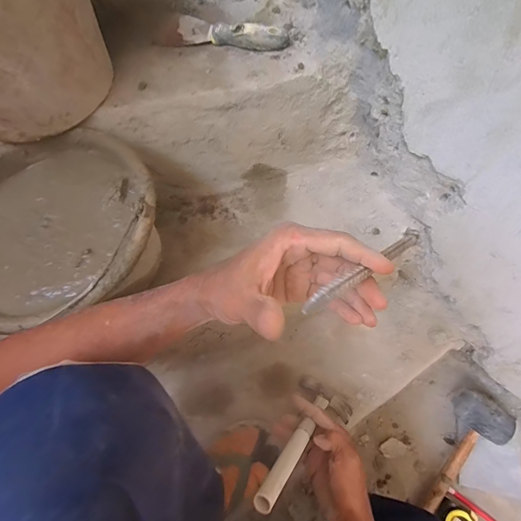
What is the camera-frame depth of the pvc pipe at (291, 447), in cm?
45.3
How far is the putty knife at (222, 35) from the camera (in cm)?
46.7
